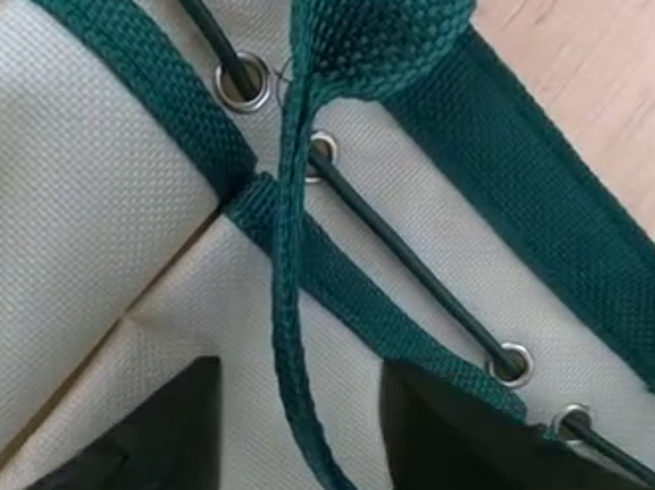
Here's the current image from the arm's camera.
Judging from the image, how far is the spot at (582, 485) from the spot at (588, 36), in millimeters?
Approximately 125 millimeters

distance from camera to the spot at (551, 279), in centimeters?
Approximately 15.3 centimeters

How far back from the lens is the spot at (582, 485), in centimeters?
Approximately 6.6 centimeters

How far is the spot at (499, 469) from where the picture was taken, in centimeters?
Approximately 6.8 centimeters

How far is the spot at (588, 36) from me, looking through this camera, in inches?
Approximately 6.4 inches

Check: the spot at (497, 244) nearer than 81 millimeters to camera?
No

